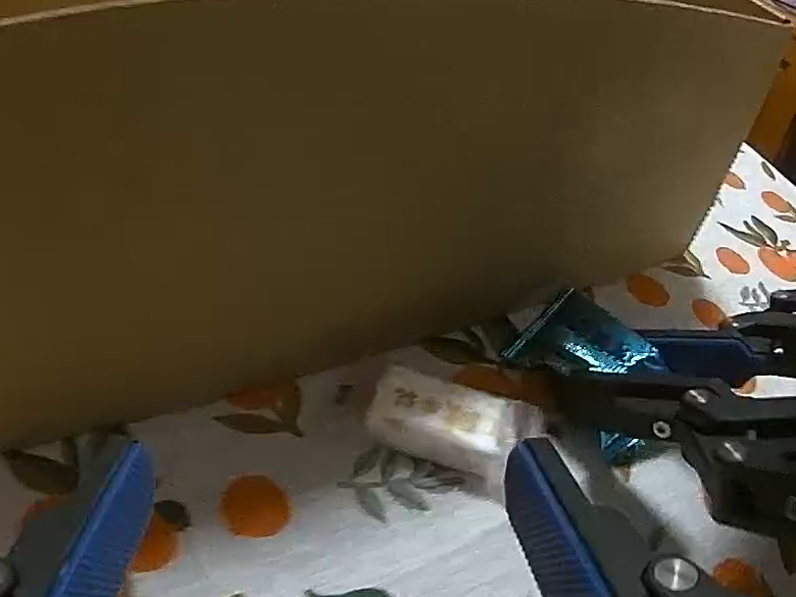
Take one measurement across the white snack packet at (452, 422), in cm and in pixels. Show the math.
Physical span ≈ 2.4 cm
Endpoints: (433, 464), (468, 387)
Apparent span = √((468 − 433)² + (464 − 387)²) = 85 px
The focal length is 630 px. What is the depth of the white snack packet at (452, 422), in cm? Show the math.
Depth = focal length × physical span / apparent span = 630 × 2.4 / 85 = 17.8 cm
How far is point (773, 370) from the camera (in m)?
0.159
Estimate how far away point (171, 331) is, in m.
0.153
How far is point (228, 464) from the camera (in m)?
0.168
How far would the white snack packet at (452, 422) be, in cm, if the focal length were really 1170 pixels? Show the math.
Depth = focal length × physical span / apparent span = 1170 × 2.4 / 85 = 33.0 cm
